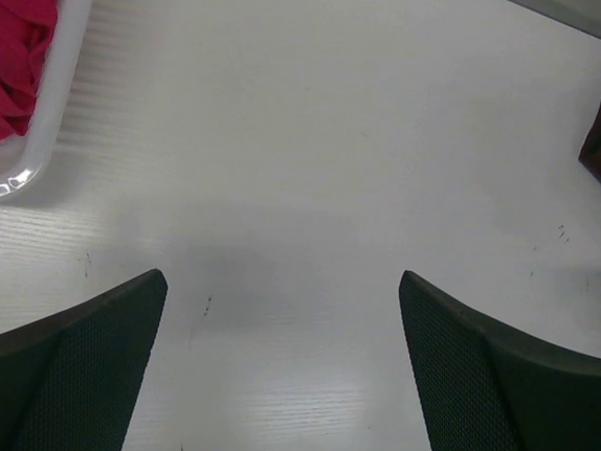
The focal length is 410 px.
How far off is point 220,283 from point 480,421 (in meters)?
0.315

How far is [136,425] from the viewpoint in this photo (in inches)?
13.63

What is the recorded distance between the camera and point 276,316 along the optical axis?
0.399 meters

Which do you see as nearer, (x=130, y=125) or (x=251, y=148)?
(x=130, y=125)

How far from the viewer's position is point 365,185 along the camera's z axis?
1.451 ft

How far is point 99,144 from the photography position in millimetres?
338

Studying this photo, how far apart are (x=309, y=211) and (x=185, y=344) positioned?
17.1cm

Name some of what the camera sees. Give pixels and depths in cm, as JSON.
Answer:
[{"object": "bright pink-magenta t-shirt", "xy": [1, 54], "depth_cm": 26.5}, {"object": "white lattice basket", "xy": [58, 102], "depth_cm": 23.8}]

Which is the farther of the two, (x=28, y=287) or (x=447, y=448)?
(x=28, y=287)

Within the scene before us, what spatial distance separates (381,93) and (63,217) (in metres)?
0.336

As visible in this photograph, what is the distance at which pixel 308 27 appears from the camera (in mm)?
418

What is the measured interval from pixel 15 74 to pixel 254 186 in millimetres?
201

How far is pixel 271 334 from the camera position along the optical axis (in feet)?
1.302

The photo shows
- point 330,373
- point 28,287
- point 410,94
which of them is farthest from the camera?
point 410,94

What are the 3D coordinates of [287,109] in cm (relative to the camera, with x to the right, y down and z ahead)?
(-1.3, -11.4, 40.7)

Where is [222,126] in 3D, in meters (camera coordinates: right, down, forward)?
(-0.072, -0.092, 0.380)

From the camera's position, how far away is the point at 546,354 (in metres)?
0.077

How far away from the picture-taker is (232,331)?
0.381 metres
